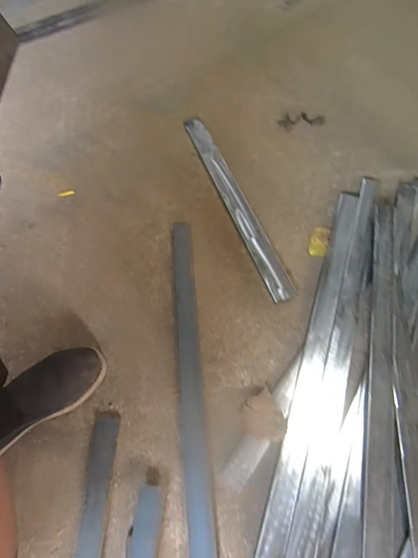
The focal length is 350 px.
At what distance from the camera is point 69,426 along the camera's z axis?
60.8 cm

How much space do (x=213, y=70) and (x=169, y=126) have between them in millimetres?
287

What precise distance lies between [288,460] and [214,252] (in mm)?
414

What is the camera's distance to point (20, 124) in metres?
1.036

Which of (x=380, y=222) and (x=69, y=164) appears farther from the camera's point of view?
(x=69, y=164)

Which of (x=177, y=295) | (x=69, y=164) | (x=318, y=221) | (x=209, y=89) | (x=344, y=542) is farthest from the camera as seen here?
(x=209, y=89)

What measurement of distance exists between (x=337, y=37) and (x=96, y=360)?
126.8 cm

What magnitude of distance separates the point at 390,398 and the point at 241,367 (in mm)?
250

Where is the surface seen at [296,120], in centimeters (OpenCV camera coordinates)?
(24.0, -43.1, 96.1)

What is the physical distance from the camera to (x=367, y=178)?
841 mm

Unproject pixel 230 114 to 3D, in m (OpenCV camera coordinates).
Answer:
(0.061, -0.469, 1.005)

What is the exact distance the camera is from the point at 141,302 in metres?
0.716

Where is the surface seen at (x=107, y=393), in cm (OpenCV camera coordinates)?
(-18.1, 20.4, 62.8)

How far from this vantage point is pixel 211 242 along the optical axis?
77.0 cm

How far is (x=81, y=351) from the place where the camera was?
0.624 m

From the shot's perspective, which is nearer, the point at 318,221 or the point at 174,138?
the point at 318,221

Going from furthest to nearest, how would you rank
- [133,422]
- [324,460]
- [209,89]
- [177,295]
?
[209,89] > [177,295] > [133,422] > [324,460]

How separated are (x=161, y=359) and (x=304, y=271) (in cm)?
33.8

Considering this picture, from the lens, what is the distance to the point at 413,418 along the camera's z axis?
1.855 feet

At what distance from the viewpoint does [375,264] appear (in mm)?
696

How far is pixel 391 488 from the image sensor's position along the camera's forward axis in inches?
20.20

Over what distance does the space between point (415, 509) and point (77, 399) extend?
0.544 meters
